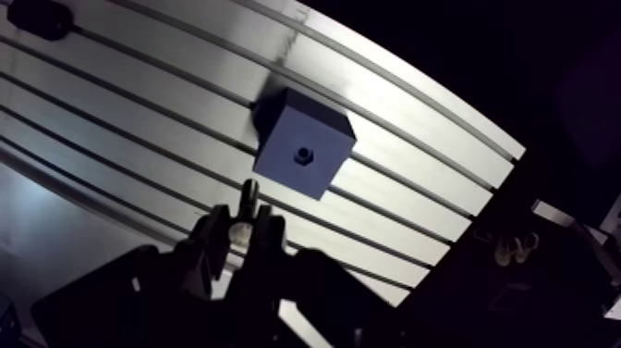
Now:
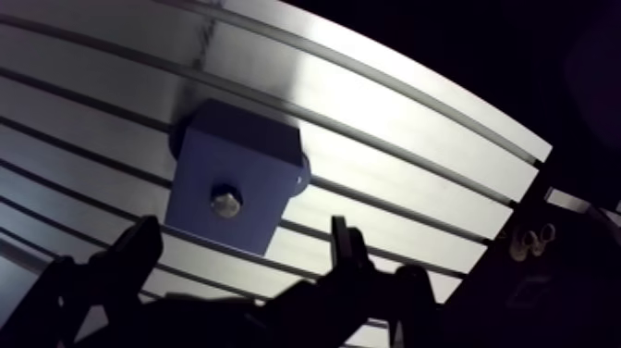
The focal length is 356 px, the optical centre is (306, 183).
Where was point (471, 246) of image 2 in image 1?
[459, 220]
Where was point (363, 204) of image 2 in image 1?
[384, 175]
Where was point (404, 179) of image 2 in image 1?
[414, 160]
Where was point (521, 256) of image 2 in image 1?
[505, 261]
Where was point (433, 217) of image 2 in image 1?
[433, 192]
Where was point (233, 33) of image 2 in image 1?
[308, 43]
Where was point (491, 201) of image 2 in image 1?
[477, 186]
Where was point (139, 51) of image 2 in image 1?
[235, 45]
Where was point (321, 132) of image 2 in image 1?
[361, 120]
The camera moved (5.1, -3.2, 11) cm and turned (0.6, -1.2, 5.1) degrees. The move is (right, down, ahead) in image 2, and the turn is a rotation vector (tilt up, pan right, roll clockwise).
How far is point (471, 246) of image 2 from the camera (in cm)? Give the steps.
Same point in image 1: (459, 220)
Lens distortion: too large to triangulate
Depth by eye ≈ 34.1 cm
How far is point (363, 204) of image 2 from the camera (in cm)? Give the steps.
Same point in image 1: (384, 175)
Lens distortion: small
Corrected for the turn = (384, 175) rotated by (-0.6, 1.2, -5.1) degrees = (391, 171)
Disparity in y = 171 - 204 = -33 px
Pixels from centre = 171 - 183 = -12 px
Depth = (focal length · move down - pixels from centre · move ahead) / disparity = (356 · (-3.2) - (-12) · 11) / (-33) = (-1139.2 - (-132)) / (-33) = -1007.2 / (-33) = 30.5 cm
